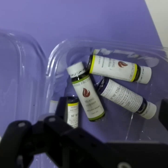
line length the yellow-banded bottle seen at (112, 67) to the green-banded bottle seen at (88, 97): 4.8 cm
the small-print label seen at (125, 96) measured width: 2.3 cm
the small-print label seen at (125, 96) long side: 5.1 cm
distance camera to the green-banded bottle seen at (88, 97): 21.8 cm
